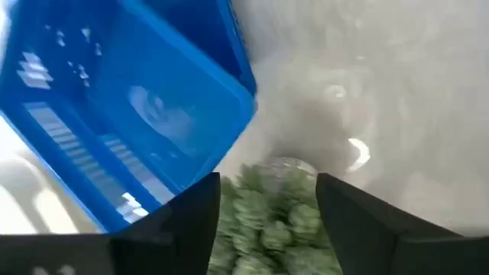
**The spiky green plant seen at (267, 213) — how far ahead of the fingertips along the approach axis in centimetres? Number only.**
3.8

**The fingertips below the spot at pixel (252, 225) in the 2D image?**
no

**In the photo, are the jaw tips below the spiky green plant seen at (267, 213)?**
no

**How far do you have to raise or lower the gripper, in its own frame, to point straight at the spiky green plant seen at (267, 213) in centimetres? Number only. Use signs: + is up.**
-4.4

